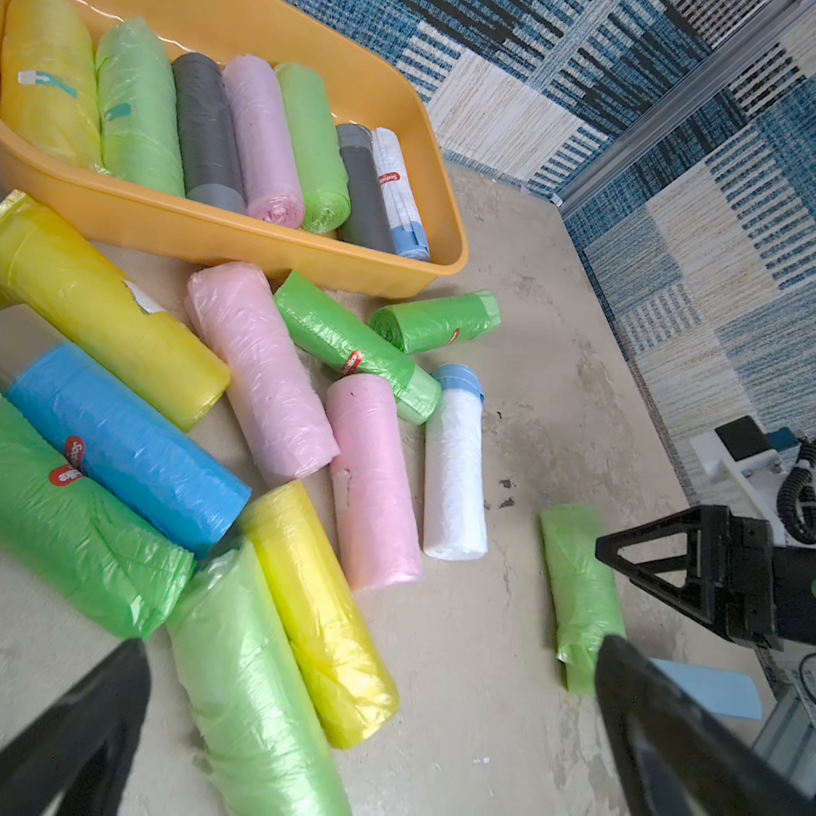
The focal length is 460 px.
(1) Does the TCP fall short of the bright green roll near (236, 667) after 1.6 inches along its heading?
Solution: Yes
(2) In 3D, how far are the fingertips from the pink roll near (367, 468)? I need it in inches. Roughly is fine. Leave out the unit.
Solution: 8
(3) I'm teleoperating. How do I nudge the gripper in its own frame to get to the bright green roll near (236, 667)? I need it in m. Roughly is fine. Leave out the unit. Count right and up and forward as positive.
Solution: (-0.06, -0.11, 0.07)
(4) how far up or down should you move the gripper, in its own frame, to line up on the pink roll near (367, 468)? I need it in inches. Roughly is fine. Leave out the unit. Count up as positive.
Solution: -3
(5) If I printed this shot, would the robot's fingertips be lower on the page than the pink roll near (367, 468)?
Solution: Yes
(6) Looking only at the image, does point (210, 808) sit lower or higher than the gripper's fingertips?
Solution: Lower
